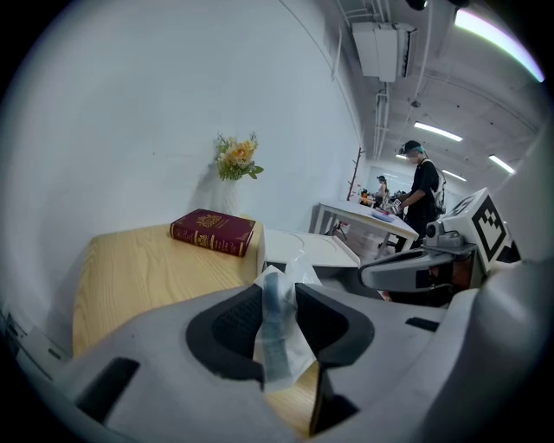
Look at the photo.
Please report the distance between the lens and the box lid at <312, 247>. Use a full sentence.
From where the picture was taken, the box lid at <312, 247> is about 32.0 cm away.
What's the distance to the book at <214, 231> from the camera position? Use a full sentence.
From the lens, the book at <214, 231> is about 32.8 cm away.
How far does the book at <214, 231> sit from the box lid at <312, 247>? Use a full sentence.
The distance from the box lid at <312, 247> to the book at <214, 231> is 25.8 cm.
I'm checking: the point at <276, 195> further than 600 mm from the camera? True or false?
True.
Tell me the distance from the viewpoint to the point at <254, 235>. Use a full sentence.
The range from the camera to the point at <254, 235> is 44.8 cm.
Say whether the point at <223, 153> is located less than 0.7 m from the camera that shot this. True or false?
True.
